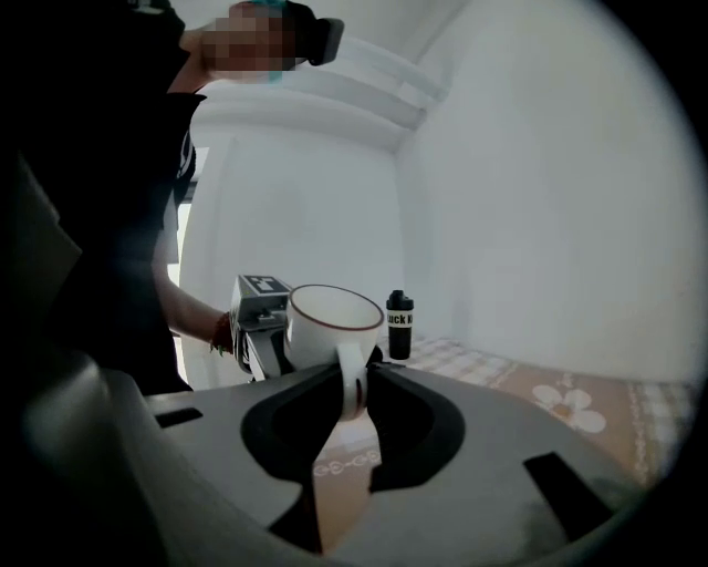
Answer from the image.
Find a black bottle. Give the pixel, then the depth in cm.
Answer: (399, 325), 48 centimetres
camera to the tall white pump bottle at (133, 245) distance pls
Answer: There isn't a tall white pump bottle in this view.
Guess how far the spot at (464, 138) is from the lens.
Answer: About 47 centimetres.
